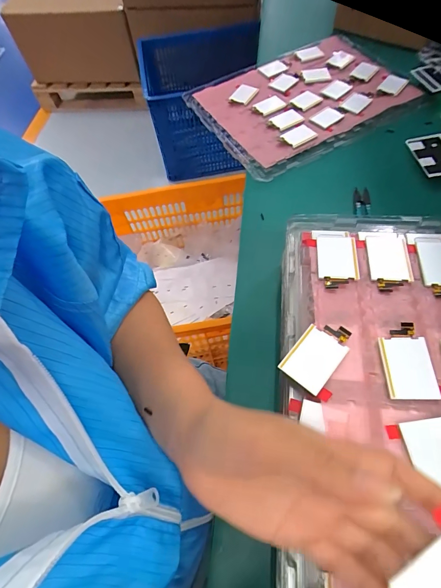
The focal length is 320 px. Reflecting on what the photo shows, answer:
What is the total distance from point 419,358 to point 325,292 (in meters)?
0.086

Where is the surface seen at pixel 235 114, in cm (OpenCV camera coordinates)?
(2.5, -30.2, 53.2)

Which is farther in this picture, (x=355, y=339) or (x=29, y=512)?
(x=355, y=339)

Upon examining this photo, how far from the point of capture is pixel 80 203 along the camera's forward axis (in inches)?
8.34

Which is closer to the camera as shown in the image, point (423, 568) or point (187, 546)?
point (423, 568)

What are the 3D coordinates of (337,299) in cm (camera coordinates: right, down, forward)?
(10.1, 0.5, 27.5)

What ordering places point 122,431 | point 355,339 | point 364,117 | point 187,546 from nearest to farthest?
point 122,431 < point 355,339 < point 187,546 < point 364,117

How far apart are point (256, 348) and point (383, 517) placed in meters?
0.232

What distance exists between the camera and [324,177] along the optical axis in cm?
49.0

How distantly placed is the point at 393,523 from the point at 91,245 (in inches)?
9.64

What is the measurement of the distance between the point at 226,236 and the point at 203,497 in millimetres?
963

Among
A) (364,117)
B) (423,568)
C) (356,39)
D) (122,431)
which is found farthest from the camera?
(356,39)

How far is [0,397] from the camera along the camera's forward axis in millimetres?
156

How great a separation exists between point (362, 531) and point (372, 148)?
0.511m

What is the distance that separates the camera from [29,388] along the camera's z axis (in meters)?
0.158

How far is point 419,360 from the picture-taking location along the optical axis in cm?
24.3

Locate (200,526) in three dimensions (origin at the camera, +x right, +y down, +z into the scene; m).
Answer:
(-0.020, 0.242, 0.330)

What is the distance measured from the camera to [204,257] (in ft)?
3.332

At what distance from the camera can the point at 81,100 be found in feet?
5.350

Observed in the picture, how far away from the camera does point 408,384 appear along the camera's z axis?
234 millimetres

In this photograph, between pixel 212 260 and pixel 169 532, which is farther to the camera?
pixel 212 260

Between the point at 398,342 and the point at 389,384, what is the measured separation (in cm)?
3.5

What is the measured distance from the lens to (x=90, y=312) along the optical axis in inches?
8.37
